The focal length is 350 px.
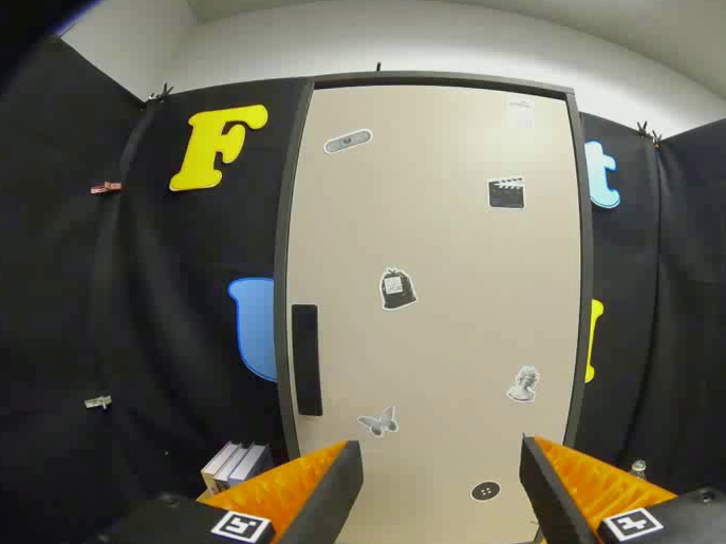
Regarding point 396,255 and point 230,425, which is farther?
point 230,425

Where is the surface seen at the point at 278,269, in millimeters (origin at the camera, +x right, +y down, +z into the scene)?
(-100, -4, 402)

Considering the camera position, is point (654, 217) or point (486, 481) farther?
point (654, 217)

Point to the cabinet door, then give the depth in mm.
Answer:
(433, 310), 368 mm

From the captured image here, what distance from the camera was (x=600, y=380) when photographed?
863 millimetres

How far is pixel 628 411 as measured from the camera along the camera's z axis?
85.2 centimetres

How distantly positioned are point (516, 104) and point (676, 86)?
1669 millimetres

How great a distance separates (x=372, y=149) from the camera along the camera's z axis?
0.40 m

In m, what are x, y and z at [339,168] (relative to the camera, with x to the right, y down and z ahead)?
(-0.032, -0.142, 0.401)

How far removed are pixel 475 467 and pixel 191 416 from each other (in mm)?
847

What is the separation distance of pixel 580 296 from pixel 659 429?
1.00m

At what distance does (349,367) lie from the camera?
0.38 meters

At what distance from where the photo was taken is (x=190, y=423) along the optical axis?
2.785 feet

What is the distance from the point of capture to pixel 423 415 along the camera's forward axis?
14.27 inches

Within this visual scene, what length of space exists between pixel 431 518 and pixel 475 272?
39.1 centimetres

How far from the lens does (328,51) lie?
954mm

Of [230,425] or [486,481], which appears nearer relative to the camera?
[486,481]

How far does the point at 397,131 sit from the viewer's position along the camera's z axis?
394 mm
